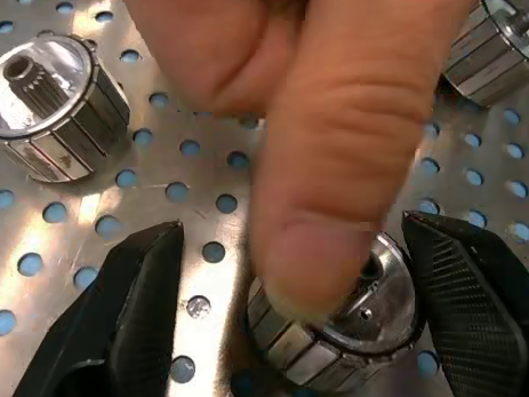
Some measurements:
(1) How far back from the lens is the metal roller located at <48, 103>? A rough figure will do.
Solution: 12 centimetres
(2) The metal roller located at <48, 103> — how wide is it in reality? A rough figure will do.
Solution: 4 centimetres
